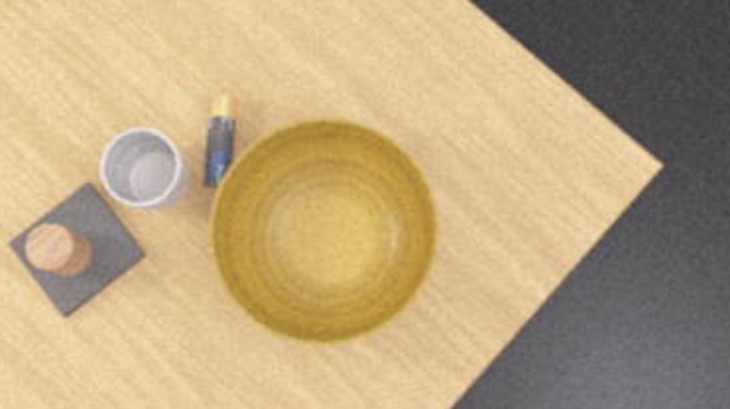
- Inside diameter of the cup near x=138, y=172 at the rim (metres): 0.054
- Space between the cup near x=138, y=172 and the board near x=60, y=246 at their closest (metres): 0.017
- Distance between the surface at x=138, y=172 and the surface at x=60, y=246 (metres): 0.092
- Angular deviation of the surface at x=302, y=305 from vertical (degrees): 50
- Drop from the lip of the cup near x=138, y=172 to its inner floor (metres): 0.052
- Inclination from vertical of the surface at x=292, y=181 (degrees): 52
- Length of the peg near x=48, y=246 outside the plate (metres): 0.045
